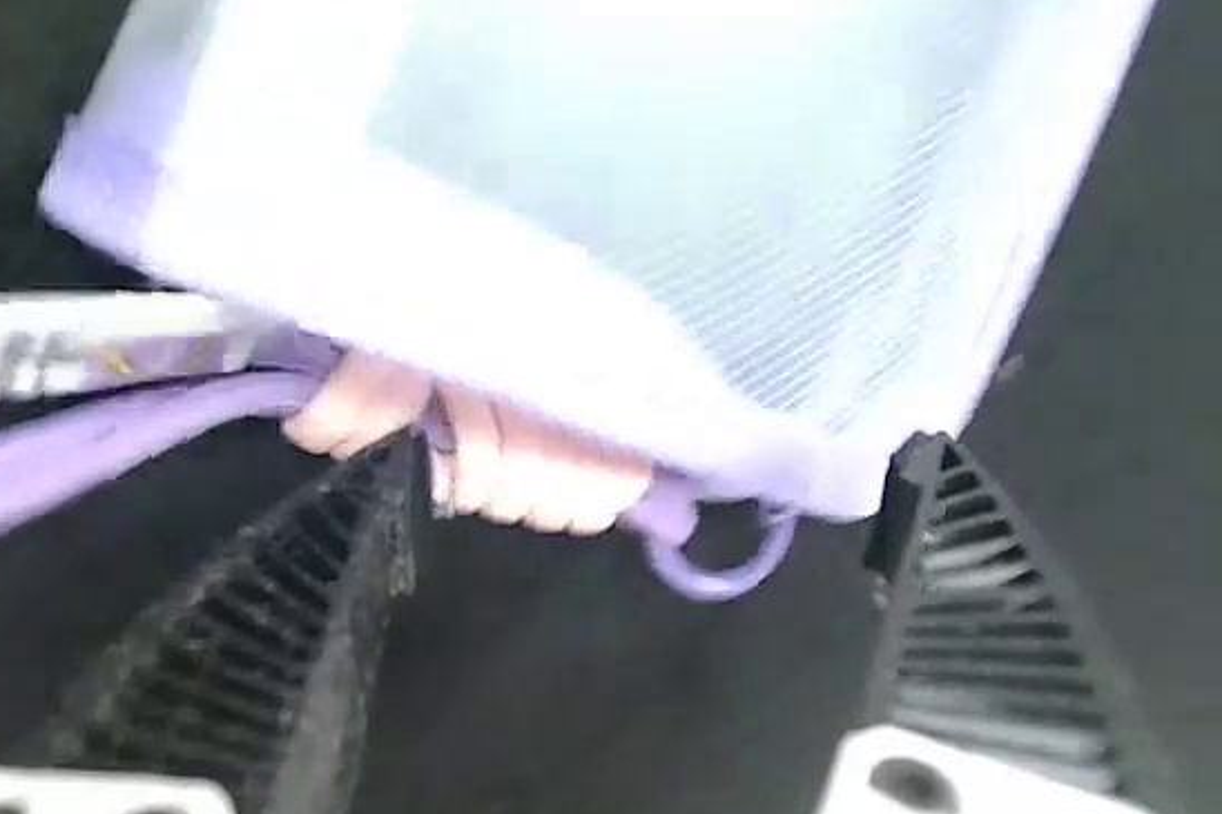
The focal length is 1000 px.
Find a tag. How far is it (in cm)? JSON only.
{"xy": [34, 346], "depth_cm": 13.8}
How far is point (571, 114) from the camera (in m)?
0.166
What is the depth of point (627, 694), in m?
0.201
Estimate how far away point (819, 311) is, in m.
0.188
